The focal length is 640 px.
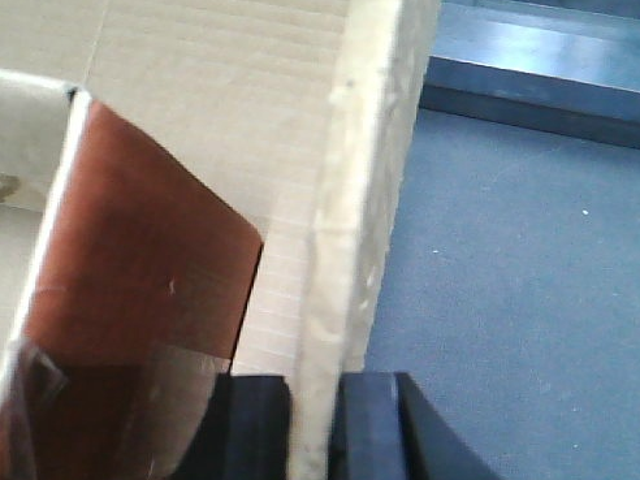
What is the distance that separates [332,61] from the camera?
289 millimetres

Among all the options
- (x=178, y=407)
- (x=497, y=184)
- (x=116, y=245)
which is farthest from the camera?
(x=497, y=184)

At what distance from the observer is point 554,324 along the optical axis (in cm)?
61.2

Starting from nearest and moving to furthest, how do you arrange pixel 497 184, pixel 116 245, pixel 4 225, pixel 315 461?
pixel 315 461 → pixel 116 245 → pixel 4 225 → pixel 497 184

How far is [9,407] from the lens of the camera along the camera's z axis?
0.360 feet

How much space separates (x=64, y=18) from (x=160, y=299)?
212 millimetres

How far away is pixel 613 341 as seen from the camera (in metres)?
0.598

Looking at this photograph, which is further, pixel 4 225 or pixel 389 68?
pixel 4 225

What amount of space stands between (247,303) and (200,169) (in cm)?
6.9

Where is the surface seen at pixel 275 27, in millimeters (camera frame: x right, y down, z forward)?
(-20, -97, 295)

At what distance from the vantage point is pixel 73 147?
119 millimetres

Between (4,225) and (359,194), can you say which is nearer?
(359,194)

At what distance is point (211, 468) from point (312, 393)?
19mm

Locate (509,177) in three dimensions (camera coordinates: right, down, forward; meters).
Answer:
(0.214, -0.071, 0.733)

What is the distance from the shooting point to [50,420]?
0.122 meters

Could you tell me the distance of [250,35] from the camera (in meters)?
0.298

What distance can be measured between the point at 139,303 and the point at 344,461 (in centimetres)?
7.9

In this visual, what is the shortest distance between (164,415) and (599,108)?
0.436 meters

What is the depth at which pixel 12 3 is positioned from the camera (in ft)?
1.031

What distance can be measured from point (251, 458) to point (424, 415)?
25 mm

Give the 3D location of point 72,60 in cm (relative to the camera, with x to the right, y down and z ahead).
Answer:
(-11.8, -8.6, 30.8)

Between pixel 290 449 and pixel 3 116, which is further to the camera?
pixel 3 116

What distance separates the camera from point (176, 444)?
0.191 metres
